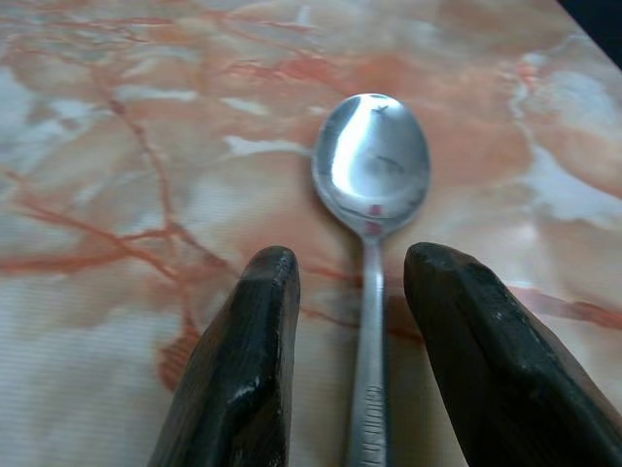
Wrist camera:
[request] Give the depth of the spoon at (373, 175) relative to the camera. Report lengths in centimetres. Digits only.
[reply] 13.0
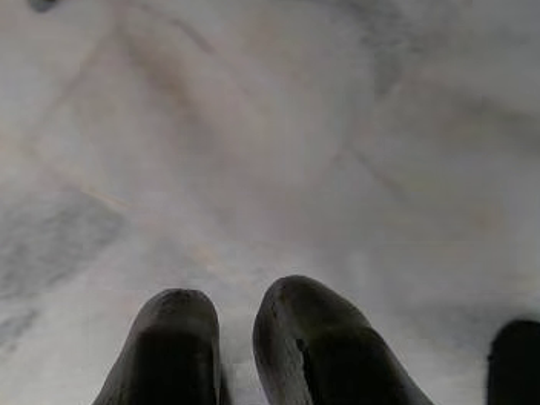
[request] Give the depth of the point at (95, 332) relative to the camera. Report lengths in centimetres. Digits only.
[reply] 63.5
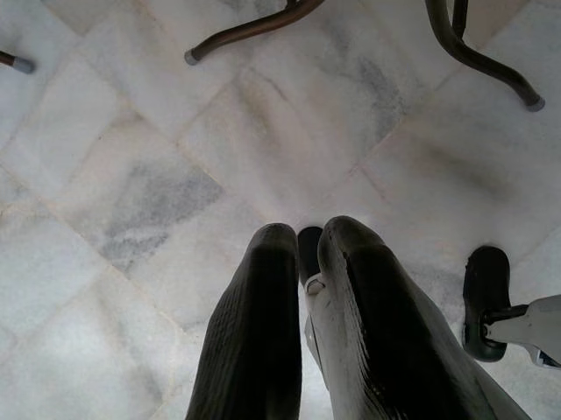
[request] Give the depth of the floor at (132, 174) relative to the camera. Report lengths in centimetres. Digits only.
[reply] 68.1
